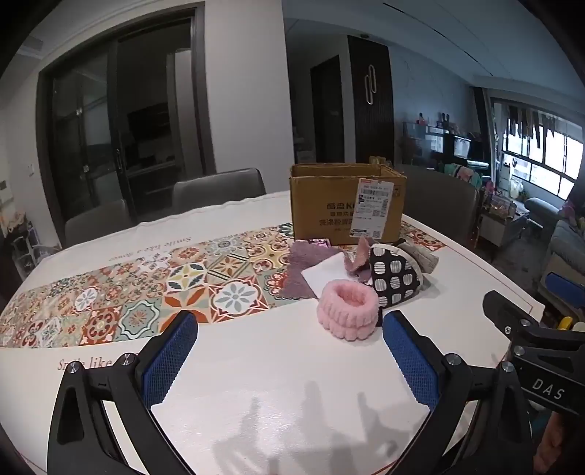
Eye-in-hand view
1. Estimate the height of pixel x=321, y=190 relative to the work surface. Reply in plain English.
It's 123 mm up.
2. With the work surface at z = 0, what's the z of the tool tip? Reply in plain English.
The tips are 144 mm up.
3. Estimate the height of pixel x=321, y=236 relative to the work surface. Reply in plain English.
Its height is 26 mm.
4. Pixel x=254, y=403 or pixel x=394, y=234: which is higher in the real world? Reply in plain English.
It's pixel x=394, y=234.
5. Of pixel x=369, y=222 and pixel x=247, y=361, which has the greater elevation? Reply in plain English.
It's pixel x=369, y=222.
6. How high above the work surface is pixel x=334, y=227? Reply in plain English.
Its height is 45 mm.
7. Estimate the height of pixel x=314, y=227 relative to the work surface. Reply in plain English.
It's 47 mm up.
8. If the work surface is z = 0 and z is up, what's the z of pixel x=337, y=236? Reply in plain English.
It's 24 mm up.
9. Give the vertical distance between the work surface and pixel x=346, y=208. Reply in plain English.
It's 84 mm up.
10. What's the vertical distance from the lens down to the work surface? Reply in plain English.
The camera is at 240 mm.
